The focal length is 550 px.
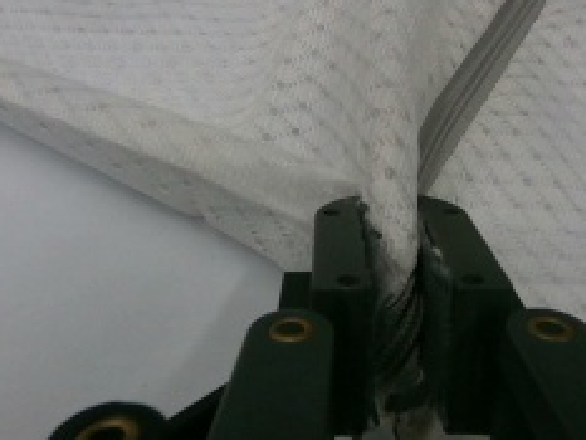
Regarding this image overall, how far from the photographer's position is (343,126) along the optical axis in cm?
12.1

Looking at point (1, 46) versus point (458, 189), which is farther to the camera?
point (1, 46)

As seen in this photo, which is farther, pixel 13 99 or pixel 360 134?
pixel 13 99

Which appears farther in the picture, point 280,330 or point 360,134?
point 360,134

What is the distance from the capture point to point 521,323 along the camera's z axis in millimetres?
67

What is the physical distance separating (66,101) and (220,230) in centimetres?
5.4

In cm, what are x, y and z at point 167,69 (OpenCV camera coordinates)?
(-3.8, -4.6, 17.0)

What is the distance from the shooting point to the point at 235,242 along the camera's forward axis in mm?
151

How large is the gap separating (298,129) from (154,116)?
3.7cm

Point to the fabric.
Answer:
(250, 66)

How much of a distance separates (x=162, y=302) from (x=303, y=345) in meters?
0.089

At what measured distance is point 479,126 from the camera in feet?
0.468

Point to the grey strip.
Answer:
[511, 44]

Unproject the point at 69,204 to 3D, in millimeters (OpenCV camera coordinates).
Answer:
(-65, -5, 167)

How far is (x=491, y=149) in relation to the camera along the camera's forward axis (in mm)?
135

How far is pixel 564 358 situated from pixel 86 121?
0.126m

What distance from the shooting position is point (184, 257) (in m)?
0.150

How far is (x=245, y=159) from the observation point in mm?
128

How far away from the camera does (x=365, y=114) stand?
0.115 metres
